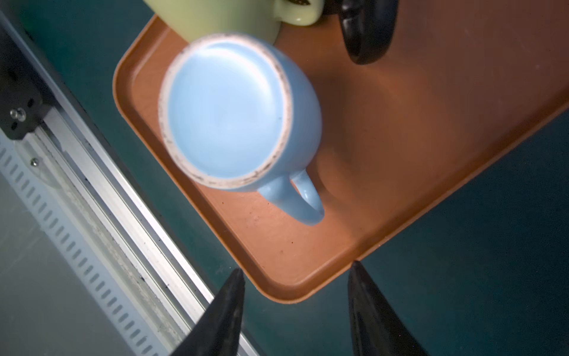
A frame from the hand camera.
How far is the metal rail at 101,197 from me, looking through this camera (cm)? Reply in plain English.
Looking through the camera, the metal rail at 101,197 is about 22.2 cm away.
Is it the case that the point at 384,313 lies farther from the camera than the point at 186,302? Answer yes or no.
No
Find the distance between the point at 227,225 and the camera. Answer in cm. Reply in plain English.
The camera sees the point at 227,225 at a depth of 20.1 cm.
